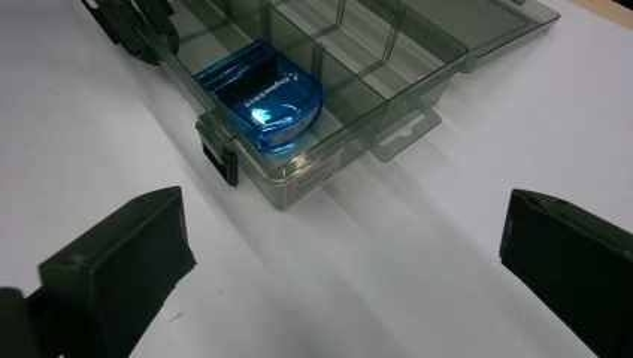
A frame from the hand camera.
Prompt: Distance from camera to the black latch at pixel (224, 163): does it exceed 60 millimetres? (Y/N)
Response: Y

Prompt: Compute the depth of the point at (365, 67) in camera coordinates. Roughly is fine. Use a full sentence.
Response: The distance between the camera and the point at (365, 67) comes out to 219 millimetres.

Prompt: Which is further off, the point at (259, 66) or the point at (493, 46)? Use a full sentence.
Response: Of the point at (259, 66) and the point at (493, 46), the more remote from the camera is the point at (493, 46).

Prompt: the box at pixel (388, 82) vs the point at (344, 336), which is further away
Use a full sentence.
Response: From the camera's viewpoint, the farther of the box at pixel (388, 82) and the point at (344, 336) is the box at pixel (388, 82).

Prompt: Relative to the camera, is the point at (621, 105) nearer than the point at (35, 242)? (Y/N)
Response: N

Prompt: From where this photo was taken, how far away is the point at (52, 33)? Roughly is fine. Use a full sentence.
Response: The point at (52, 33) appears at a camera distance of 215 millimetres.

